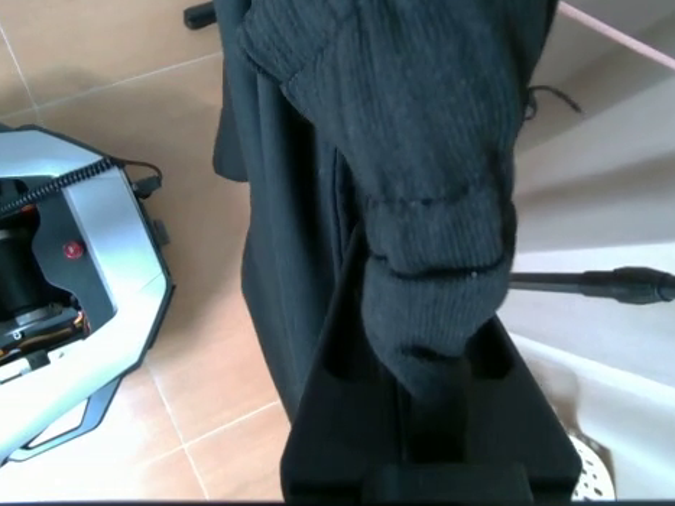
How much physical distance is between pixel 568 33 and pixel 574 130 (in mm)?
142

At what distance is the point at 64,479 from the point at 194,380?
0.35 m

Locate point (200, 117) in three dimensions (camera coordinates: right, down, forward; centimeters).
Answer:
(-32.5, -32.2, 112.8)

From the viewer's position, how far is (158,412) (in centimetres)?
112.0

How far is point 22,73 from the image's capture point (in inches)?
41.56

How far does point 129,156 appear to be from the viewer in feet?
3.61

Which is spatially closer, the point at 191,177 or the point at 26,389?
the point at 26,389

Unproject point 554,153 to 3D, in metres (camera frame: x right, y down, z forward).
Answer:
(0.366, -0.167, 0.764)

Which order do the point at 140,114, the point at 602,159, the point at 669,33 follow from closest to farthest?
the point at 669,33 < the point at 602,159 < the point at 140,114

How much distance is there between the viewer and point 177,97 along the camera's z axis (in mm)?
1119

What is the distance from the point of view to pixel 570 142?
719 millimetres

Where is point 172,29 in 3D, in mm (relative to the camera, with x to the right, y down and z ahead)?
(-386, -527, 1115)

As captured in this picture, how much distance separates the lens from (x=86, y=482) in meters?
1.09

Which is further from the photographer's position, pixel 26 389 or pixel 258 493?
pixel 258 493

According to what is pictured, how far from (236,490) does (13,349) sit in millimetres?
602

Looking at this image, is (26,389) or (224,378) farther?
(224,378)

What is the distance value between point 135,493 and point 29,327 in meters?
0.51

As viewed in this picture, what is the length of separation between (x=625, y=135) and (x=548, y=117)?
158mm

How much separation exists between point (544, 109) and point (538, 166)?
10.8cm

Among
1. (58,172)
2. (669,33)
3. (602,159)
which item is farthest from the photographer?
(58,172)

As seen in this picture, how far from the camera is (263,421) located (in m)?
1.17

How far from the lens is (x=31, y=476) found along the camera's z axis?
1066 mm

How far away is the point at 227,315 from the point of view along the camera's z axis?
114.5 cm
